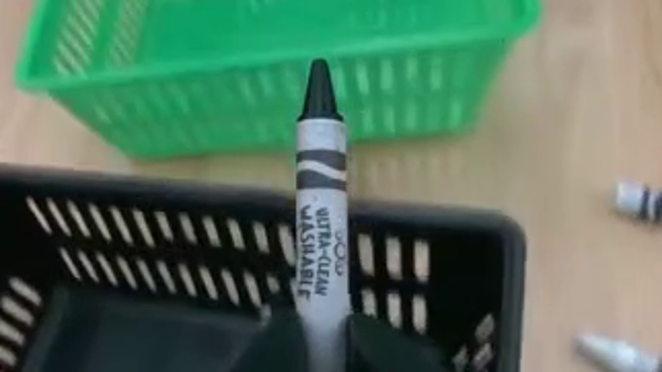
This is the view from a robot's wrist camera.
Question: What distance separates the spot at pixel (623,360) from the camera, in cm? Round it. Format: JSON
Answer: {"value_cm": 18}

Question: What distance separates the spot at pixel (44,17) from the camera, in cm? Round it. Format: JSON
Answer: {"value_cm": 21}

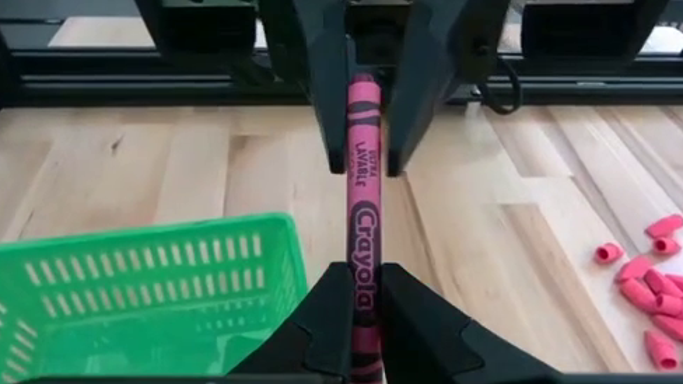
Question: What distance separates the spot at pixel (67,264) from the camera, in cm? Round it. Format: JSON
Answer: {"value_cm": 22}

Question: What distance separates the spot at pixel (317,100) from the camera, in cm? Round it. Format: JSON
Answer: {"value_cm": 12}

